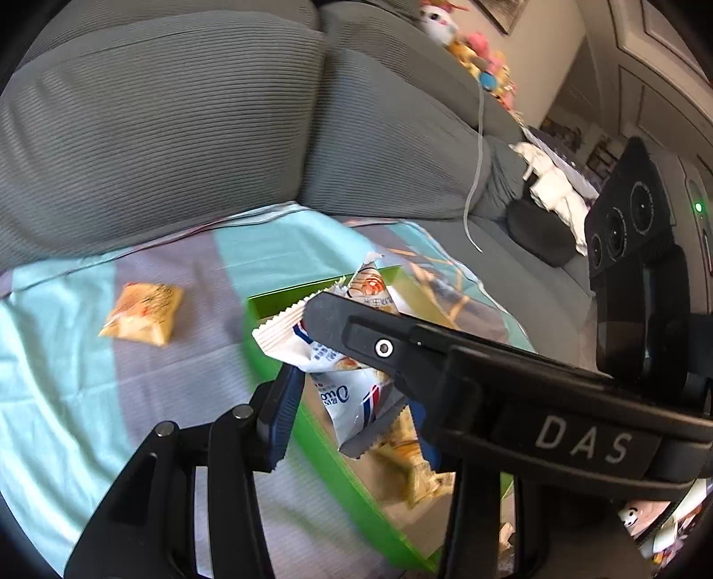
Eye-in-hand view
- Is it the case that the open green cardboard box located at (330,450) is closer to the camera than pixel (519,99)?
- Yes
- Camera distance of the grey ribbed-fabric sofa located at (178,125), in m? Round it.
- Maybe 0.24 m.
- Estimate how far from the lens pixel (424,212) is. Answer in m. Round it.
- The depth is 0.67 m.
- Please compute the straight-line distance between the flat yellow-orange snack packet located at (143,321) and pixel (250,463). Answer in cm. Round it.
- Around 23 cm.
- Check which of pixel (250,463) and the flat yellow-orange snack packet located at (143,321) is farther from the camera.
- Probably the flat yellow-orange snack packet located at (143,321).
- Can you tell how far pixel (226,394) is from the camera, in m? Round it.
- Estimated at 0.22 m.
